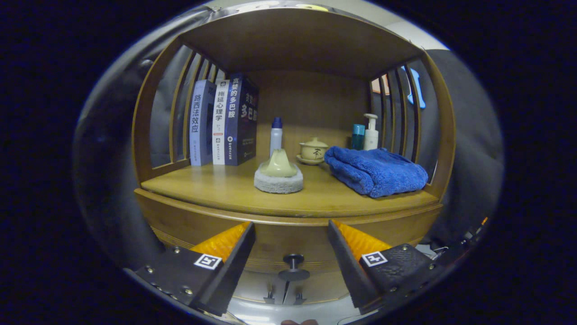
- camera distance: the point at column 377, row 105 less than the point at column 186, row 142? Reply YES or NO.
- NO
- Work out how far the point at column 187, row 155 is from the camera's viewpoint. In cm, please. A rough figure will do. Answer in a sentence.
- It's about 30 cm away.
- Under 10 cm from the camera, the point at column 408, row 140? Reply YES or NO.
- NO
- How far into the scene is the point at column 347, row 182, counting from the camera, in cm? A rough figure will do. Tell me briefly.
- Close to 24 cm.
- In the actual world, the point at column 408, row 140 is how far from the point at column 377, row 105, in cm? A rough figure will do. Tell me briefly.
- Roughly 22 cm in a straight line.
- Let me know the depth of the point at column 406, row 144. In cm, please. A rough figure will do. Tell me briefly.
- 28 cm or so.
